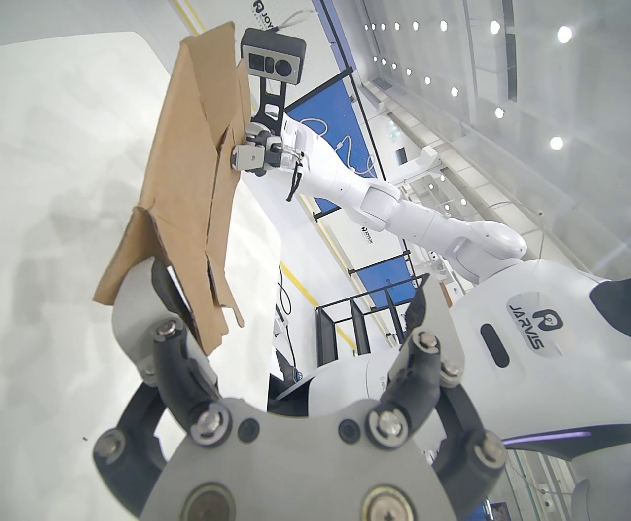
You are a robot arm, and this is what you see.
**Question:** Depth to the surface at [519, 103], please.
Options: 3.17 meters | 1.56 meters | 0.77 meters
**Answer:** 3.17 meters

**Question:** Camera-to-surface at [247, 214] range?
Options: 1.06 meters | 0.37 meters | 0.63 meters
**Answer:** 0.63 meters

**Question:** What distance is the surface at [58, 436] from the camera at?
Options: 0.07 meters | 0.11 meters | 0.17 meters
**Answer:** 0.17 meters

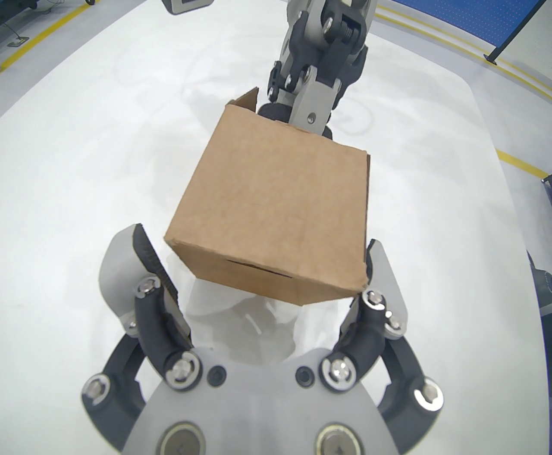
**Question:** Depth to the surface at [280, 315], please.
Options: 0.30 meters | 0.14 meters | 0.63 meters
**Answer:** 0.14 meters

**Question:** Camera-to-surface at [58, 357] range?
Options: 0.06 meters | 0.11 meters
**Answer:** 0.11 meters

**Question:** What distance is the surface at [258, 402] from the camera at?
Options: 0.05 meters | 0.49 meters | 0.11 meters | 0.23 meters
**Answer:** 0.05 meters

